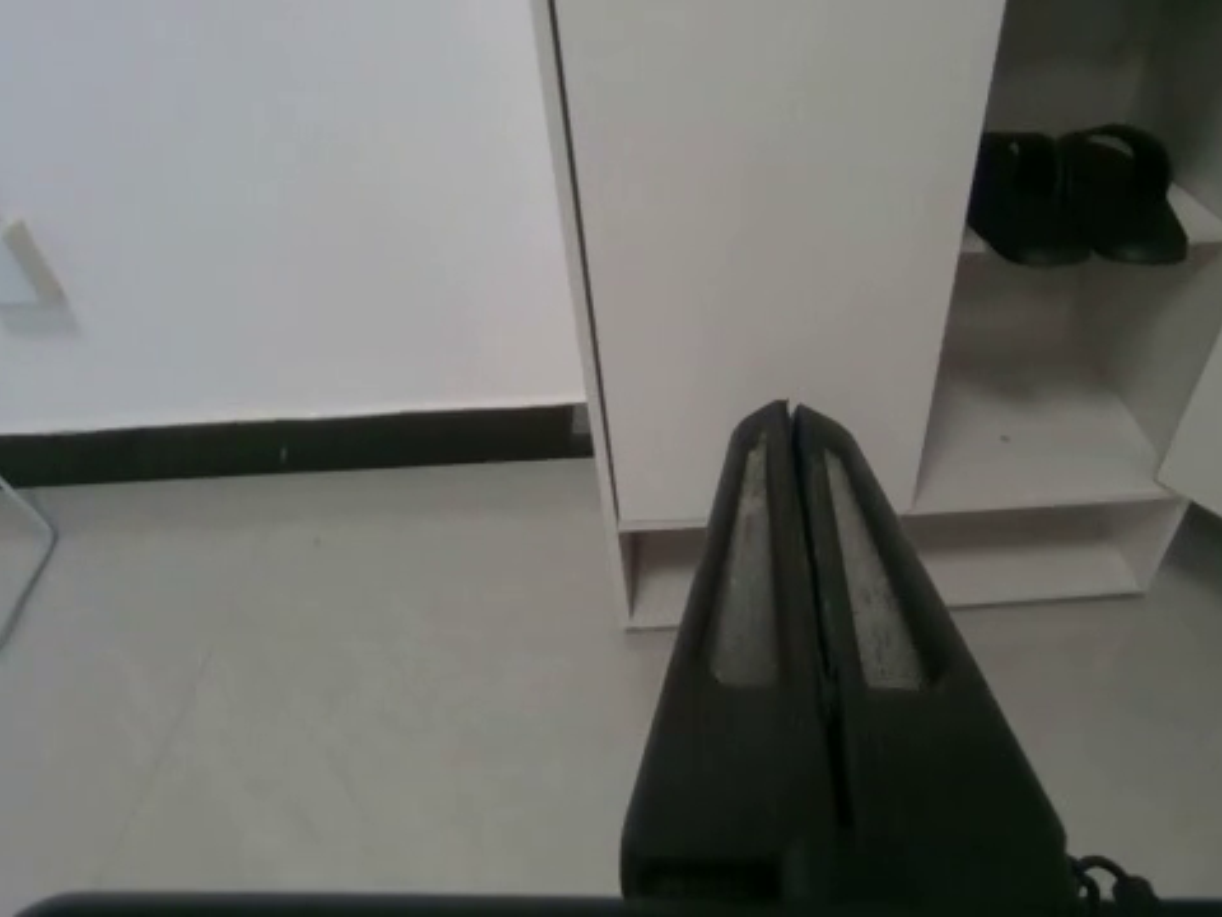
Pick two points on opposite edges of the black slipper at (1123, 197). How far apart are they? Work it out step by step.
True size: about 9.2 cm
Opposite edges: (1071, 209), (1168, 187)
Size in pixels = sqrt((1168 - 1071)^2 + (209 - 187)^2) = 99 px
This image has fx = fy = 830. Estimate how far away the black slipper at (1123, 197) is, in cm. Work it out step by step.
Depth = focal length * true size / size in pixels = 830 * 9.2 / 99 = 77.1 cm
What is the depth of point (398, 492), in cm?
106.6
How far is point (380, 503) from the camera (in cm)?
105.1
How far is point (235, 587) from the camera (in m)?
0.96
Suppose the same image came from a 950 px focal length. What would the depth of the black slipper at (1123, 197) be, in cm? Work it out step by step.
Depth = focal length * true size / size in pixels = 950 * 9.2 / 99 = 88.3 cm
